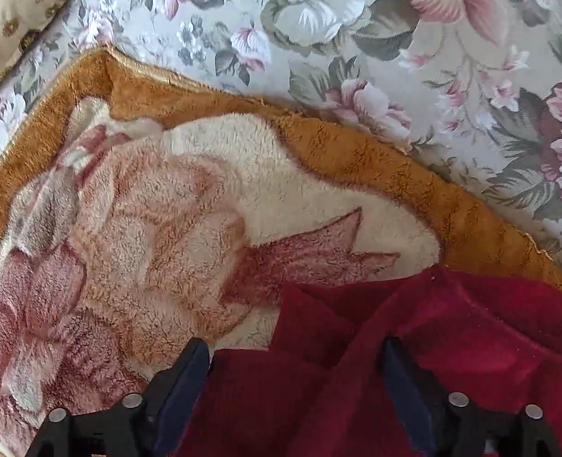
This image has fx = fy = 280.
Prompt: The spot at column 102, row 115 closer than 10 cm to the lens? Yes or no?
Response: no

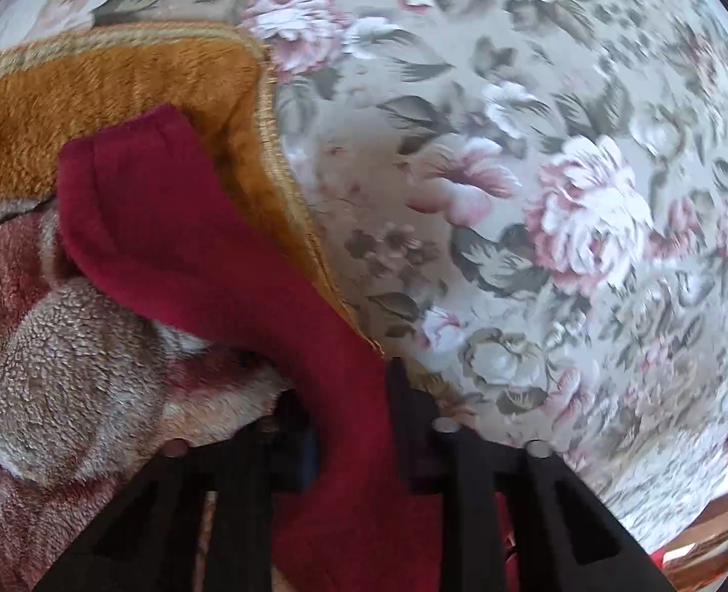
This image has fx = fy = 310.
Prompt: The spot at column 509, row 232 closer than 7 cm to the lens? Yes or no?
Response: no

